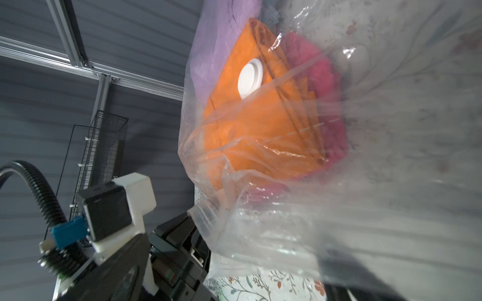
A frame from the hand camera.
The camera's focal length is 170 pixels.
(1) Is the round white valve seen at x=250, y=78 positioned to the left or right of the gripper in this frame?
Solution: Confirmed: right.
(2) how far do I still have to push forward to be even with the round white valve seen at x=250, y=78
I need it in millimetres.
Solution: Roughly 184 millimetres ahead of the tips.
